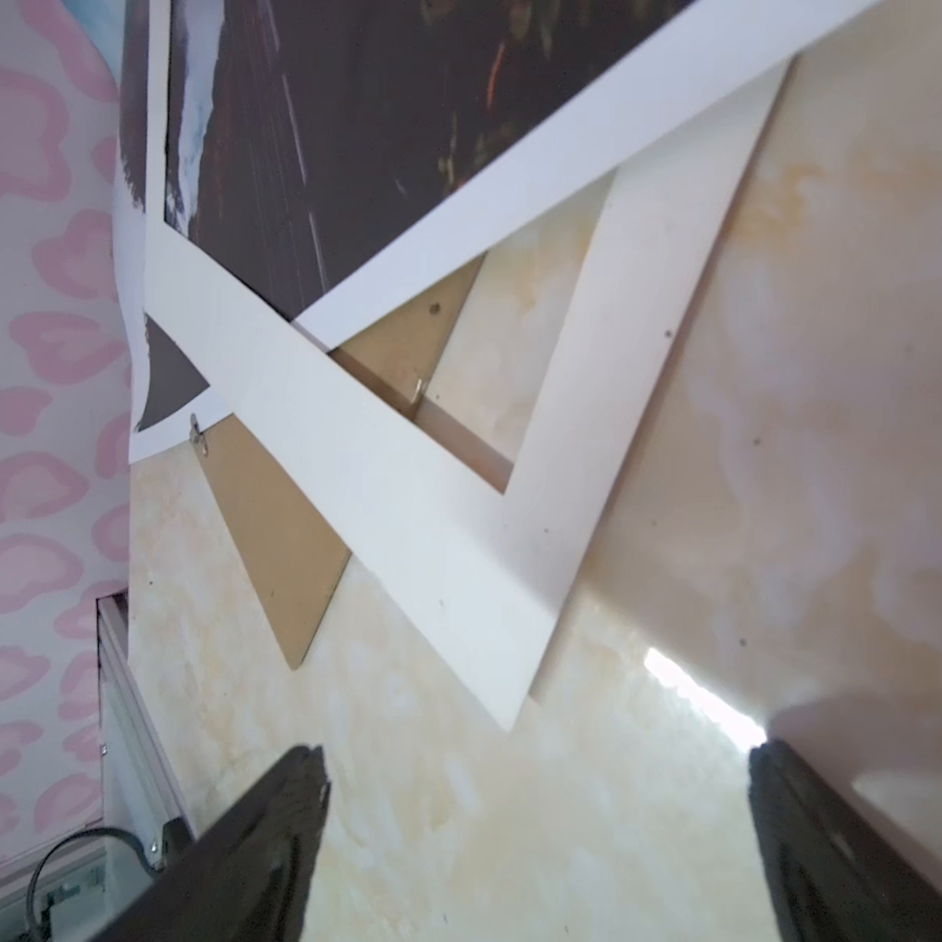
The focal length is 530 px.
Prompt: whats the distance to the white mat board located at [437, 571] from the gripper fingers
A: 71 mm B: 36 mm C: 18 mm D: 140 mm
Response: A: 71 mm

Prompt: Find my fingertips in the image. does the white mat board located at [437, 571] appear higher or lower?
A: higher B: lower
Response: A: higher

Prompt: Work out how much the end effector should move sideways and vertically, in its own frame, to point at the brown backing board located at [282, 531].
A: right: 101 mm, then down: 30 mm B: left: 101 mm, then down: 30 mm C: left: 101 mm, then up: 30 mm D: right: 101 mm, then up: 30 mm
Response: B: left: 101 mm, then down: 30 mm

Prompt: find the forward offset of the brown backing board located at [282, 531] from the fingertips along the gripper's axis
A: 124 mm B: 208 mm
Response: A: 124 mm

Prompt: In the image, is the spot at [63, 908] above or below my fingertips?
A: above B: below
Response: B: below

